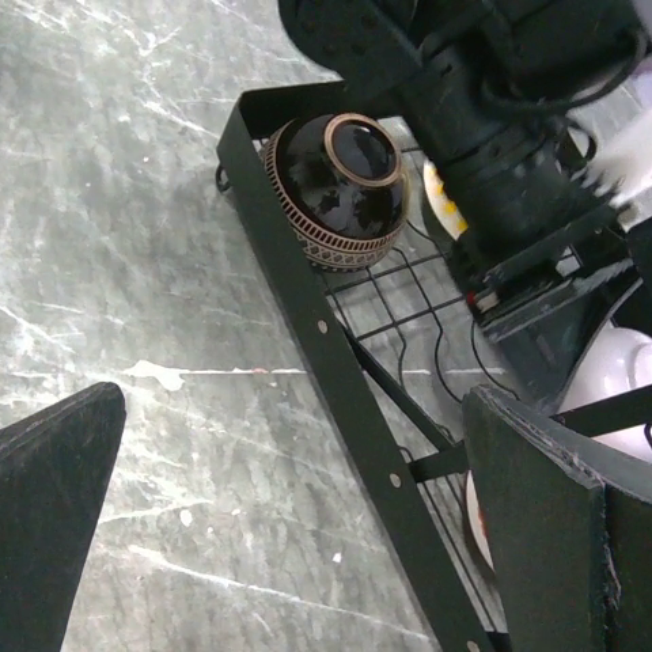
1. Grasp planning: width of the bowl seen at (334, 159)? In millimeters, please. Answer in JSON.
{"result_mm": 79}
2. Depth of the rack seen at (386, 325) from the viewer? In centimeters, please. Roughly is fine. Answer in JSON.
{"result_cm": 41}
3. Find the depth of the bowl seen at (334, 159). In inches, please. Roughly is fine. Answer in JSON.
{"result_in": 14}
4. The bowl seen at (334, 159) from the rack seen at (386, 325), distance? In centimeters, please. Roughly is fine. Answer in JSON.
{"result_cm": 12}
